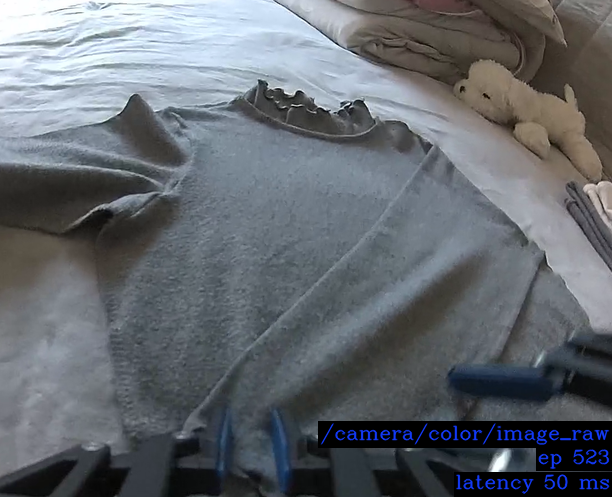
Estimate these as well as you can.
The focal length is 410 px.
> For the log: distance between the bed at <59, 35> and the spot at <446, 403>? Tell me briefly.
Approximately 0.614 m.
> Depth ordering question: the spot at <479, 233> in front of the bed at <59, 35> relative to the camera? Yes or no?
Yes.
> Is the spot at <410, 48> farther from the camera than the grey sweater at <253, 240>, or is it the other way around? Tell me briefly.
It would be the spot at <410, 48>.
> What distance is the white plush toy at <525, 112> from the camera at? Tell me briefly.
0.648 m from the camera.
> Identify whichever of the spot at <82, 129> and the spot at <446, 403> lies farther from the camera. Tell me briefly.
The spot at <82, 129> lies farther out.
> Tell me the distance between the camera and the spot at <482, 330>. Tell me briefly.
Its depth is about 0.241 m.
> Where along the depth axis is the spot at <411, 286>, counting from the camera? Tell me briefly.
I'd estimate 0.238 m.
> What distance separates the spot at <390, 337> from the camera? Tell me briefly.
0.209 m or so.
